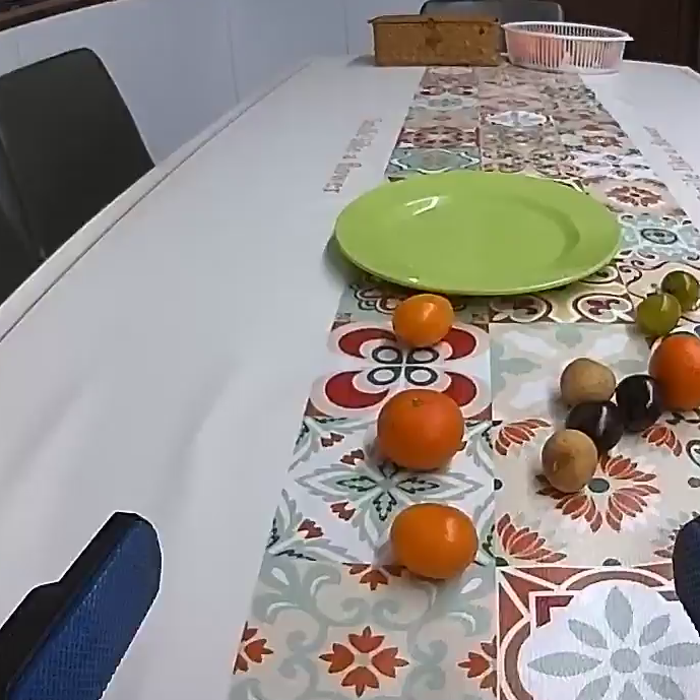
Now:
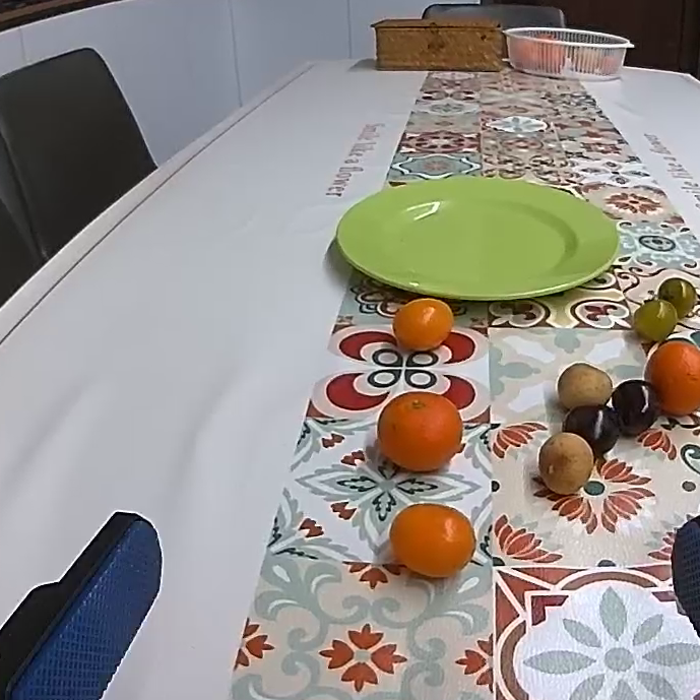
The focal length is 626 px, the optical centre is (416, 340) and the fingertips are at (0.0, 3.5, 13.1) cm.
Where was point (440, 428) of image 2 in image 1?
[441, 425]
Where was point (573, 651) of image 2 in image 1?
[578, 653]
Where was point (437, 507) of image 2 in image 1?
[438, 506]
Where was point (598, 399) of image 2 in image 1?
[602, 395]
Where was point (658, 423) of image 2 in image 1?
[663, 418]
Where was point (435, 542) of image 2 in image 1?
[436, 542]
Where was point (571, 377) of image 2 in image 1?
[573, 372]
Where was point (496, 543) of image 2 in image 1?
[499, 542]
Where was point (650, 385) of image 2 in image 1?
[654, 380]
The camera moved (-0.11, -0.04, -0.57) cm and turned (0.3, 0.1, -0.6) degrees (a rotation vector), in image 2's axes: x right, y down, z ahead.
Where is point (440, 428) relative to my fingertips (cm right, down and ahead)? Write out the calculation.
Same point in image 1: (441, 425)
Lens distortion: small
With the camera's turn undone = (441, 425) rotated by (-0.3, -0.1, 0.6) degrees = (439, 429)
Disparity in x = 439 - 440 = -1 px, too small to triangulate
Depth ~ 29.0 cm
Right of the camera = (x - centre x) * depth / focal length = (440 - 416) * 29.0 / 626 = 1.1 cm
Down from the camera = (y - centre y) * depth / focal length = (428 - 340) * 29.0 / 626 = 4.1 cm
Offset = (right, down, depth) - fingertips = (1.1, 4.1, 29.0) - (0.0, 3.5, 13.1) = (1.1, 0.6, 15.9) cm
Would closing now pinch that exact spot? no
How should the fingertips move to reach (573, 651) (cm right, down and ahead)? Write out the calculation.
Same point in image 1: (578, 653)
Lens distortion: too large to triangulate
Depth ~ 21.6 cm
Right of the camera ~ 6.1 cm
Down from the camera ~ 12.1 cm
Offset = (right, down, depth) - fingertips = (6.1, 12.1, 21.6) - (0.0, 3.5, 13.1) = (6.1, 8.6, 8.5) cm
Would closing now pinch that exact spot? no
